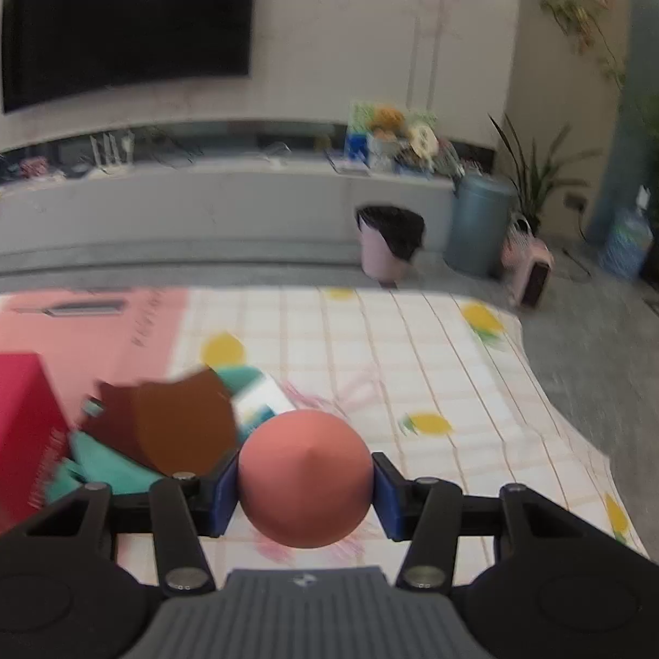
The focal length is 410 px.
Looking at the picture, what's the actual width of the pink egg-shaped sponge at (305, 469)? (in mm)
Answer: approximately 46 millimeters
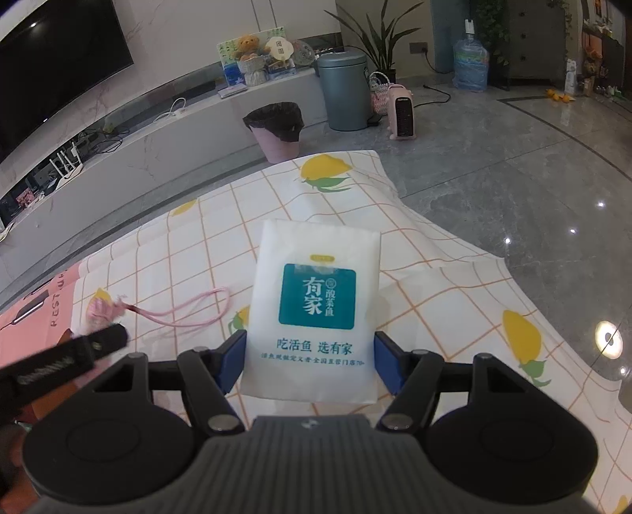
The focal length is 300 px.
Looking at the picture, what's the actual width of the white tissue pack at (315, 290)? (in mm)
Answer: approximately 60 millimeters
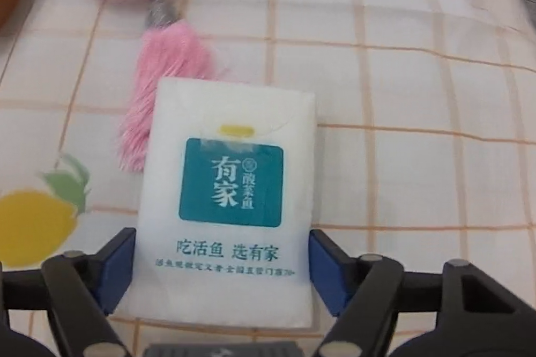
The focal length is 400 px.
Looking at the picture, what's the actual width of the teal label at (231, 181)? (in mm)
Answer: approximately 35 millimeters
